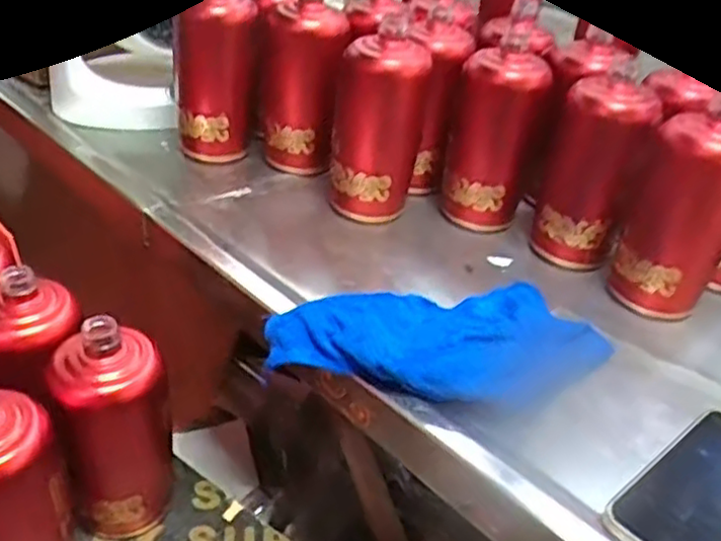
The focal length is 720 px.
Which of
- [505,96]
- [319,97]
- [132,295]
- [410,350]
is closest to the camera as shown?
[410,350]

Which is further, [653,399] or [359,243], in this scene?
[359,243]

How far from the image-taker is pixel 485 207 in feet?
2.276

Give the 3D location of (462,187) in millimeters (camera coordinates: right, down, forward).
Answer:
(98, -79, 694)

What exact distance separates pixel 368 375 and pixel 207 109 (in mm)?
372

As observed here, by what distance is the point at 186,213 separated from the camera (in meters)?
0.678

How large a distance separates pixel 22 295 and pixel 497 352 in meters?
0.354

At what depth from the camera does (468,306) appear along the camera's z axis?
0.593 metres

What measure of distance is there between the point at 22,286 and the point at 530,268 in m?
0.457

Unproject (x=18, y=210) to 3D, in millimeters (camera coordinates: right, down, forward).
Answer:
(-590, -104, 1249)

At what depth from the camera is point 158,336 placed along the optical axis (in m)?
1.050

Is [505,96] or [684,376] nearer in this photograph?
[684,376]

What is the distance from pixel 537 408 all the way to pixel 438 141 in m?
0.296

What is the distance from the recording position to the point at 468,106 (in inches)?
26.25

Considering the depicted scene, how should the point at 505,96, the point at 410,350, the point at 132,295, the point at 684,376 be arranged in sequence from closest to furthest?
the point at 410,350 < the point at 684,376 < the point at 505,96 < the point at 132,295

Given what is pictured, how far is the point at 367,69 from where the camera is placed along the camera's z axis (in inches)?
25.00

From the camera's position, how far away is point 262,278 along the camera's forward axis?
604mm

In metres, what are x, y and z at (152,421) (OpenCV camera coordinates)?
(-0.157, 0.114, 0.545)

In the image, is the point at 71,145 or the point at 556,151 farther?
the point at 71,145

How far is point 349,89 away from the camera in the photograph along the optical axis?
651 millimetres

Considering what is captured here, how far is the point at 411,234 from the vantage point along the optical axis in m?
0.704

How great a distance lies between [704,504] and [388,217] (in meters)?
0.381

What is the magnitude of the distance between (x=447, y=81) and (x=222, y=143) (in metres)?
0.239
